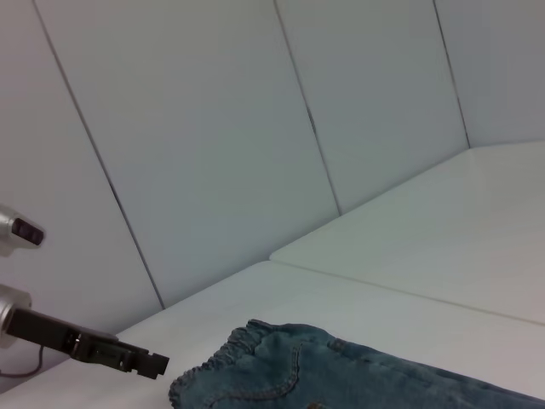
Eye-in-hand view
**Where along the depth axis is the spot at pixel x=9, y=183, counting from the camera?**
Close to 0.691 meters.

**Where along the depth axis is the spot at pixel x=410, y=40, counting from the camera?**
Close to 0.994 meters.

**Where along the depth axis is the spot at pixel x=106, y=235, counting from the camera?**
Close to 0.765 meters.

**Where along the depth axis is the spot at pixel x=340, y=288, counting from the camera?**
Close to 0.679 meters.

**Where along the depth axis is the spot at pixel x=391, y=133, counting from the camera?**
Close to 1.002 meters.

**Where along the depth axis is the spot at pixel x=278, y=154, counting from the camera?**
Close to 0.887 meters.

